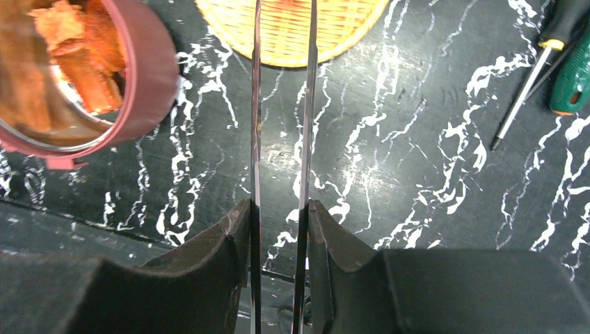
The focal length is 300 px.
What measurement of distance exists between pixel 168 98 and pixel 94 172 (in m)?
0.140

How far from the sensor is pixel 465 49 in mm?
276

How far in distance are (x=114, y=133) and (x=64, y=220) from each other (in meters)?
0.216

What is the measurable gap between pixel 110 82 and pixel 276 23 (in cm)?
16.7

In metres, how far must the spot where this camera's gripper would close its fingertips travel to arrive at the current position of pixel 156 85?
0.172

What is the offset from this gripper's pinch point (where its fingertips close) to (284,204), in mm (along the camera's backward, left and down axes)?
(-182, 5, 20)

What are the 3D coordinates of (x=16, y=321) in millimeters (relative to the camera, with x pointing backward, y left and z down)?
(-29, 27, 15)

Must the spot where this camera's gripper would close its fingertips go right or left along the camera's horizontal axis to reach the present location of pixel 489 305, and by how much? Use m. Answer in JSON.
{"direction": "right", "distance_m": 0.027}

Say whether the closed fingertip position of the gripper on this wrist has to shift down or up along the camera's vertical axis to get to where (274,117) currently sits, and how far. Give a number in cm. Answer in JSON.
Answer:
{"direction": "up", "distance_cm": 7.0}

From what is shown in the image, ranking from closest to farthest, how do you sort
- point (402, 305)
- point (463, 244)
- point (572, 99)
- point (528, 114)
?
point (402, 305), point (572, 99), point (528, 114), point (463, 244)

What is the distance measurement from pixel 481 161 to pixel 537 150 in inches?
2.10

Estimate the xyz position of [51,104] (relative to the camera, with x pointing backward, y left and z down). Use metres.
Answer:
(-0.288, 0.235, -0.063)

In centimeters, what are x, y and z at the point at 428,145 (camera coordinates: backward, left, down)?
(-30.3, -13.4, -2.5)

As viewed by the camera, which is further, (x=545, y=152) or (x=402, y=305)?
(x=545, y=152)

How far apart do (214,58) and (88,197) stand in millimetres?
221

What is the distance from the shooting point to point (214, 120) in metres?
0.311

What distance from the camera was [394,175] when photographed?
0.314m

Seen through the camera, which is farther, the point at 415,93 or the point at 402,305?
the point at 415,93

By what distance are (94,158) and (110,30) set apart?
0.489 feet

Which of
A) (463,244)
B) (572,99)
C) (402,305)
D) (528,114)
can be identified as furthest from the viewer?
(463,244)

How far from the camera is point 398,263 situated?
0.108 ft

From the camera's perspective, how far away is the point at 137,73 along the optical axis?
214mm

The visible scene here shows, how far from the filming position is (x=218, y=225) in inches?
4.19

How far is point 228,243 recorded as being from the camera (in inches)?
3.56

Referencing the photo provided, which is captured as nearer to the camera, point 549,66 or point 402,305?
point 402,305

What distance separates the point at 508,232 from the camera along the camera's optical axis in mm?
322

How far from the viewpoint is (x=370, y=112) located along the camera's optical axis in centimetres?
29.8
